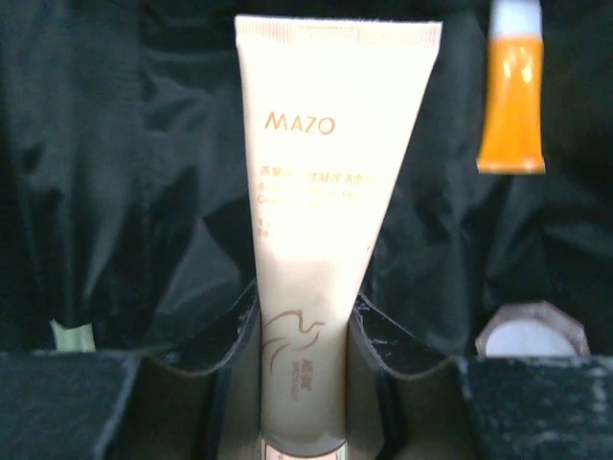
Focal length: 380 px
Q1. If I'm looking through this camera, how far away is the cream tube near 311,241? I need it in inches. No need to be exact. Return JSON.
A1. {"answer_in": 4}

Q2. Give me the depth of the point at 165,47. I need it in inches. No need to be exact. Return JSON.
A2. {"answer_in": 12}

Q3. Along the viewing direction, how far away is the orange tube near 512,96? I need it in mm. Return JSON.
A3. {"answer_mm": 261}

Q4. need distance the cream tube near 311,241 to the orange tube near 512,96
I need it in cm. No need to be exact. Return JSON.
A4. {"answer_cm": 24}

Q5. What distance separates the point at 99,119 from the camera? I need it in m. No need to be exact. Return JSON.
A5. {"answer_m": 0.27}

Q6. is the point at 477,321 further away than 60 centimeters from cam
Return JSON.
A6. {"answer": false}

